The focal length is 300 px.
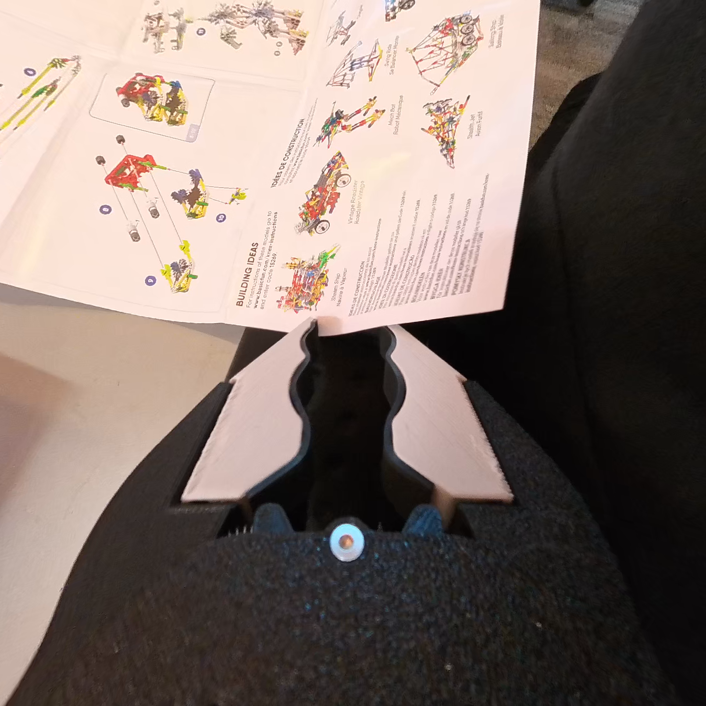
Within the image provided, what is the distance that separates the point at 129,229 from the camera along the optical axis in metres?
0.190

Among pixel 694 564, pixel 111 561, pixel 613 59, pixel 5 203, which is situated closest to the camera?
pixel 111 561

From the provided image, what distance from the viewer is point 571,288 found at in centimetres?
12.4

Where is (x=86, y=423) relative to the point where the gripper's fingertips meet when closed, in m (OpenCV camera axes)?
(-0.151, 0.055, 0.016)

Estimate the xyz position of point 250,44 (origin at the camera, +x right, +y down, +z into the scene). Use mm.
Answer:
(-76, -227, 218)

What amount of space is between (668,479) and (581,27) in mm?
2402

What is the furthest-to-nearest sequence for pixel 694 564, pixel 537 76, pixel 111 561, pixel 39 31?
1. pixel 537 76
2. pixel 39 31
3. pixel 694 564
4. pixel 111 561

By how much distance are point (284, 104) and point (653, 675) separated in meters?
0.292

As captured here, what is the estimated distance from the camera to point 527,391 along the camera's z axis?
0.465 ft

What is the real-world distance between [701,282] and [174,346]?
0.229m

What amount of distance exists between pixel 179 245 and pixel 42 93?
0.160 metres

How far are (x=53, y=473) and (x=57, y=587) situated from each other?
56 millimetres

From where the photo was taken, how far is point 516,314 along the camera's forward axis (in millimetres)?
147

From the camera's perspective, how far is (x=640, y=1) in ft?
4.952

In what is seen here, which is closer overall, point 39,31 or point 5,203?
point 5,203

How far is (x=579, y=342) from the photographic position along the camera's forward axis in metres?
0.121

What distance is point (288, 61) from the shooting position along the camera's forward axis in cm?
21.6

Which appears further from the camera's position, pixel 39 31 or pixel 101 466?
pixel 39 31

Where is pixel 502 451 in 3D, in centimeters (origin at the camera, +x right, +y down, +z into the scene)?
(3.6, 2.4, 7.2)

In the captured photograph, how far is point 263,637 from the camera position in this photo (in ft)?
0.135

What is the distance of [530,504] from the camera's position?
0.199ft

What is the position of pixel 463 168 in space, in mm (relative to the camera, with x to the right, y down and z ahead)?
(51, -85, 136)

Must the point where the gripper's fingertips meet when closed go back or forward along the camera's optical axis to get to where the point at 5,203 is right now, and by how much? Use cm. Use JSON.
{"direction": "forward", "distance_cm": 4.2}

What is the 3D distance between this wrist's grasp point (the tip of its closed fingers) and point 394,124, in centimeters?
11.4

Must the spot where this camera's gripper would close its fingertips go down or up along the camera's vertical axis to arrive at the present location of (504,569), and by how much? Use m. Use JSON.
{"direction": "down", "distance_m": 0.050}

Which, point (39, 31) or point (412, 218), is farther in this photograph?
point (39, 31)
